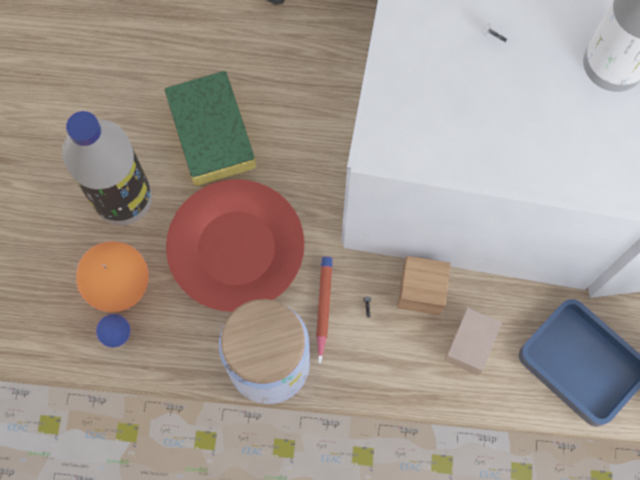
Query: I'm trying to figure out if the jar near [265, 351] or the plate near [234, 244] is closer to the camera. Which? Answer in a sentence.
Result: Of the jar near [265, 351] and the plate near [234, 244], the lower depth value goes to the jar.
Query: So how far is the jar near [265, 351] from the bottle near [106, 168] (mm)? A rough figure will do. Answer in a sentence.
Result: The actual distance between the jar near [265, 351] and the bottle near [106, 168] is close to 233 millimetres.
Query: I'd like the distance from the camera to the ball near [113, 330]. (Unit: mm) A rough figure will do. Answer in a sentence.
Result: The estimated depth of the ball near [113, 330] from the camera is 1000 millimetres.
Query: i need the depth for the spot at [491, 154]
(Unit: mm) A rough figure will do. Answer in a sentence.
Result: From the lens, the spot at [491, 154] is about 851 millimetres away.
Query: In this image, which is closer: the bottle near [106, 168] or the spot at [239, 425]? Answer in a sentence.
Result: Between the bottle near [106, 168] and the spot at [239, 425], the one more in the foreground is the bottle near [106, 168].
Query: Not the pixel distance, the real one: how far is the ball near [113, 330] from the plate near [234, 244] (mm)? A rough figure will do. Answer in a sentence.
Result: The Euclidean distance from the ball near [113, 330] to the plate near [234, 244] measures 160 millimetres.
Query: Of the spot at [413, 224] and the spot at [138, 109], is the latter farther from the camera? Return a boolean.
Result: true
